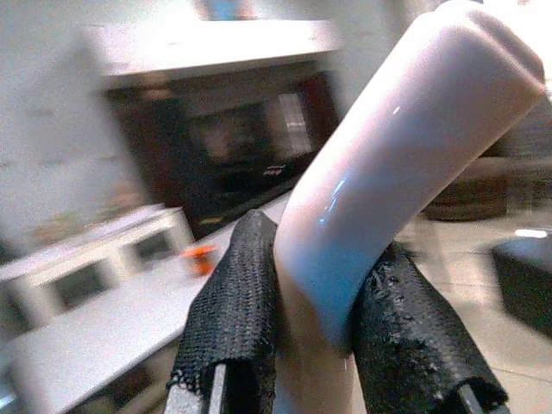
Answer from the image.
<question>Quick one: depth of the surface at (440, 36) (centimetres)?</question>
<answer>6 cm</answer>
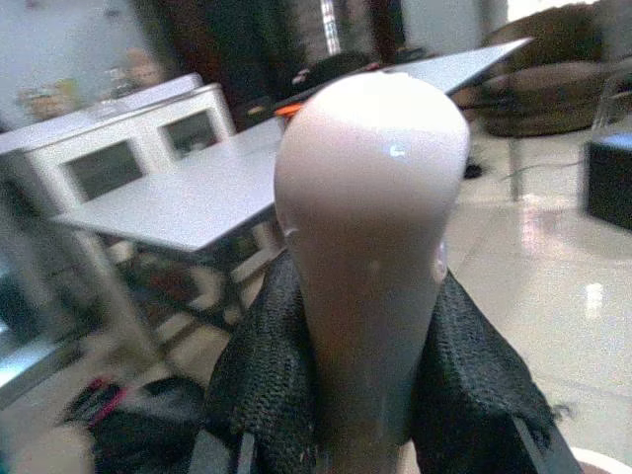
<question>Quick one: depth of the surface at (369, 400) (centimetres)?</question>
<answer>6 cm</answer>
